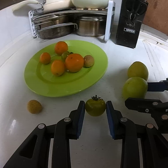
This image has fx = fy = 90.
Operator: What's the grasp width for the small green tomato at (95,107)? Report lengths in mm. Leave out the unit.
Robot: 29
